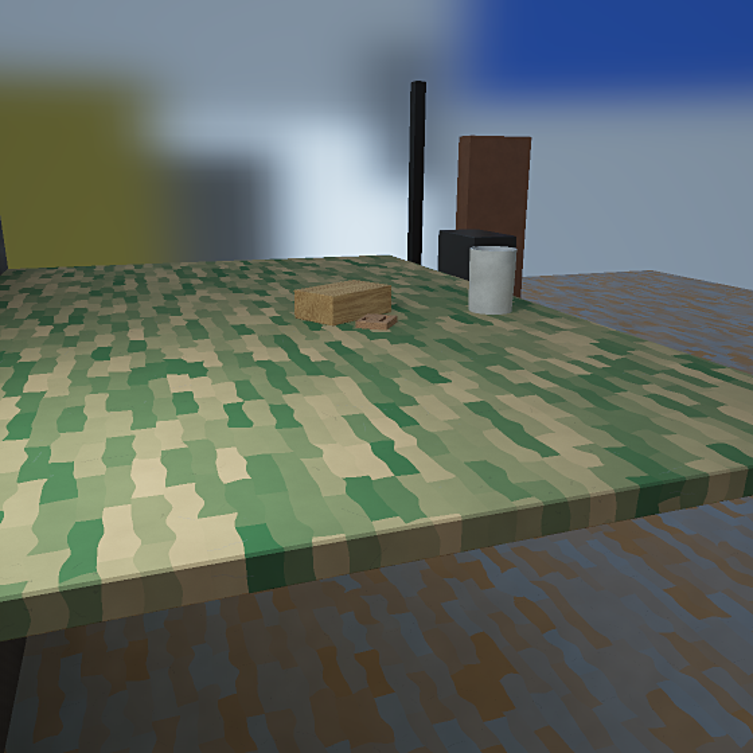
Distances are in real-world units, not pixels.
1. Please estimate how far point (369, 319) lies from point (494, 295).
9.2 inches
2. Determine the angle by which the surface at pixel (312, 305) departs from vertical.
0 deg
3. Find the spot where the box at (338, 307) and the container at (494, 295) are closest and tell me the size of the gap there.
5.4 inches
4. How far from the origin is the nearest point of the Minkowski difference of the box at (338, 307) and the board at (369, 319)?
0.5 inches
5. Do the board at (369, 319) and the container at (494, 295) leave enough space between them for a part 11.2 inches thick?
No
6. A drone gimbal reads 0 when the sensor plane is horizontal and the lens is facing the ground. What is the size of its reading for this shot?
73 deg
